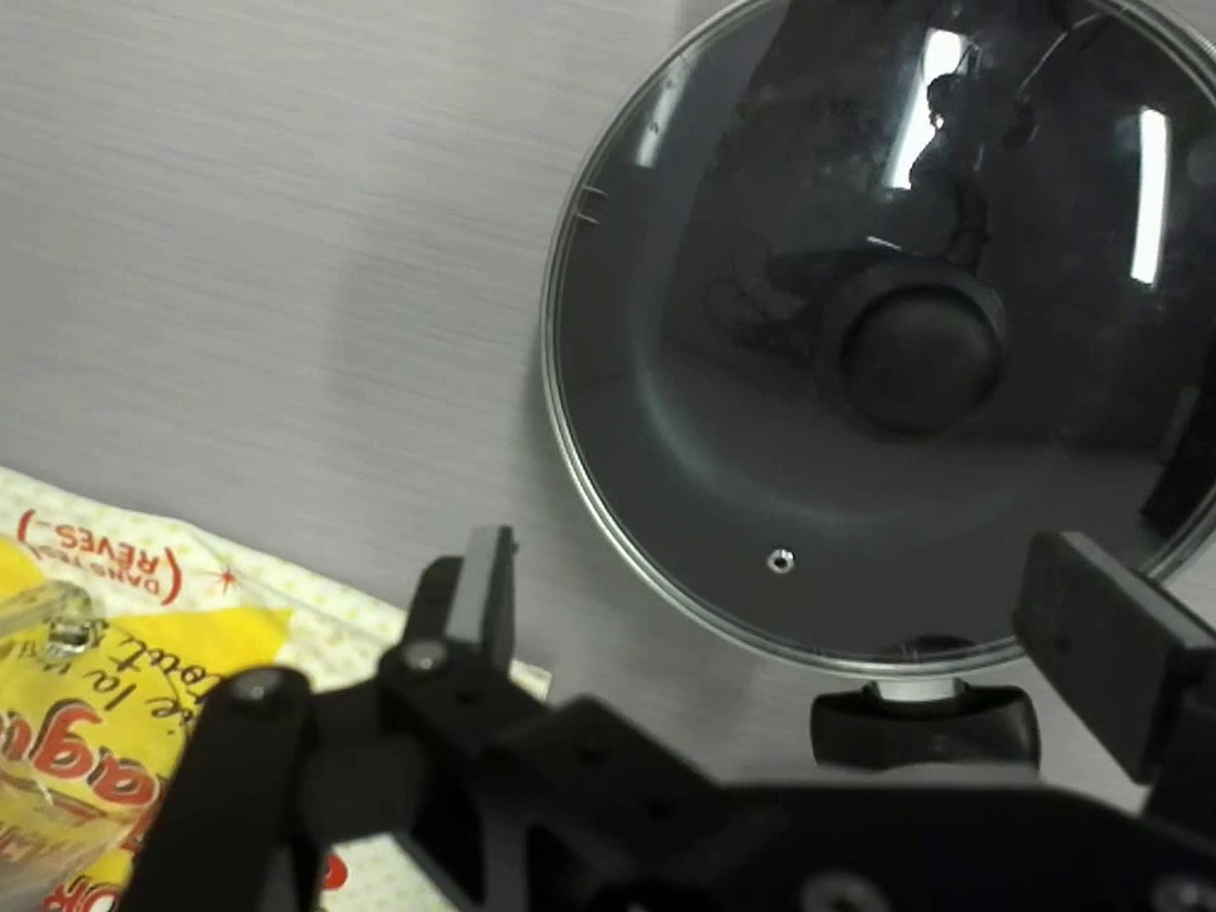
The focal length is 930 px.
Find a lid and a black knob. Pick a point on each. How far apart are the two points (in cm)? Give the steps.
Lid: at (927, 302), depth ≈ 26.8 cm
Black knob: at (922, 352), depth ≈ 26.7 cm
Difference across the image ≈ 1.5 cm
Depth difference = 26.8 − 26.7 = 0.1 cm
Straight-line distance = √(difference across the image² + depth difference²) = √(1.5² + 0.1²) = 1.5 cm
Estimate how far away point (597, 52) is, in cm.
41.7
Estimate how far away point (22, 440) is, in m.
0.521
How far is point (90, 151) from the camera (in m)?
0.473
